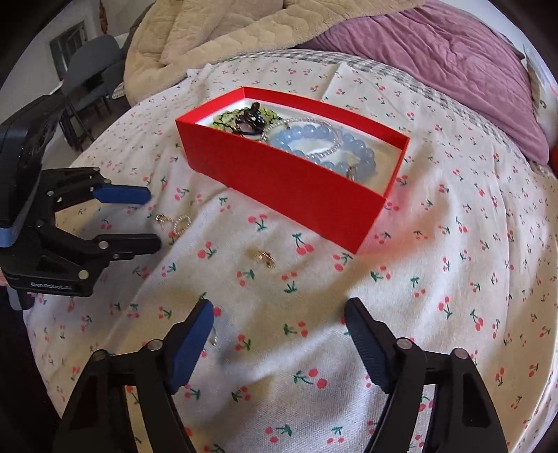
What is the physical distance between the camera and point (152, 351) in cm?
6.5

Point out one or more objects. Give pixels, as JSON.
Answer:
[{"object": "blue bead bracelet", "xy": [314, 143]}, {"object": "clear bead string", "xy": [307, 122]}, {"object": "purple cover", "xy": [453, 59]}, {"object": "beige blanket", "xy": [216, 31]}]

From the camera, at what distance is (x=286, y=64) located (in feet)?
0.937

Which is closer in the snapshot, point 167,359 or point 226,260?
point 167,359

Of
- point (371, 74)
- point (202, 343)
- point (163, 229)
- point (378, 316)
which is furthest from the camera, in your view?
point (371, 74)

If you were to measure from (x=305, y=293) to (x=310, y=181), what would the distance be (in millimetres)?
66

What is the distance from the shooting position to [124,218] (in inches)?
6.50

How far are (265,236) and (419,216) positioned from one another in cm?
12.7

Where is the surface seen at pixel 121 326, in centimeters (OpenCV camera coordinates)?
(-11.1, 5.7, 11.3)

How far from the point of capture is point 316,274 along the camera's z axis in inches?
5.21

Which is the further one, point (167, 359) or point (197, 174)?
point (197, 174)

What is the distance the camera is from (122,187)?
152mm

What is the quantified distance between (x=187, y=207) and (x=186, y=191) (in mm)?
22

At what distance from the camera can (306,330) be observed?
4.47 inches

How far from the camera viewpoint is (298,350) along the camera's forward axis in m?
0.109

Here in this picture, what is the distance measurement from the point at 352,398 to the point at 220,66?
568 millimetres

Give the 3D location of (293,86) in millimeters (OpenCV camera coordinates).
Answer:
(23, -254, 277)

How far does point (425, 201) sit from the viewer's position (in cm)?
15.7
